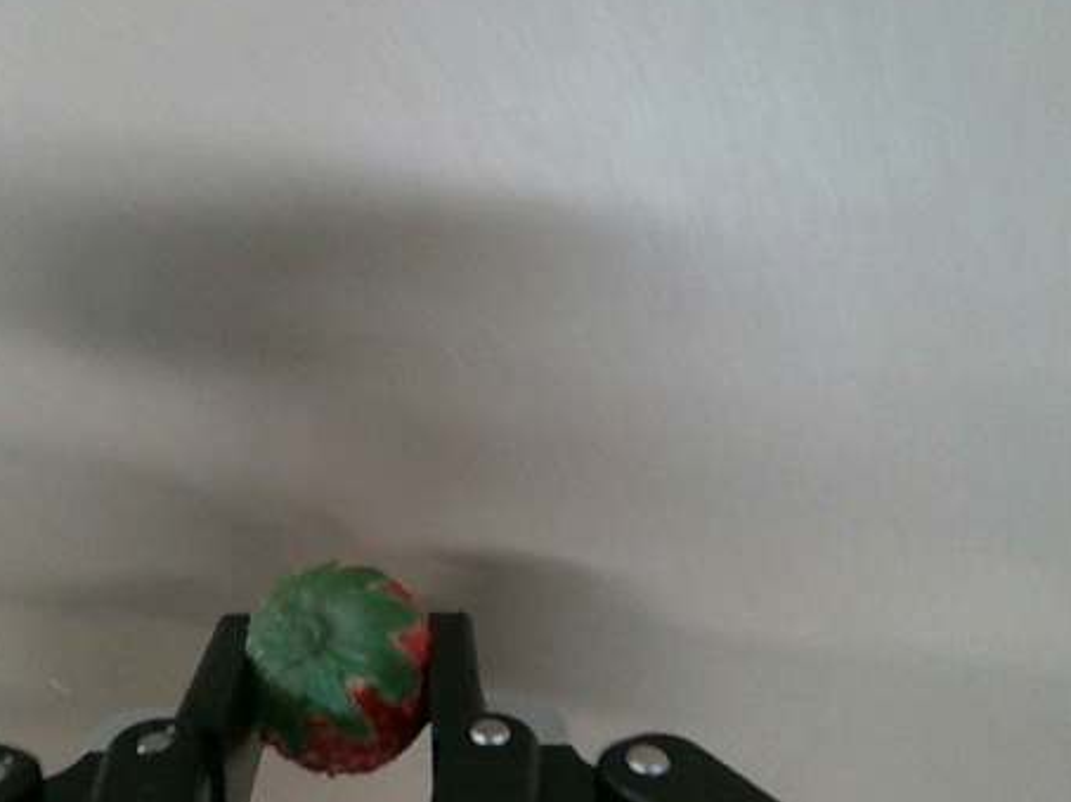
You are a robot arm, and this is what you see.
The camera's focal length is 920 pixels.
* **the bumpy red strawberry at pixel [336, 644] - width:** 2.5 centimeters.
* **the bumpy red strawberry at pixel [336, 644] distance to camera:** 13.4 centimeters.
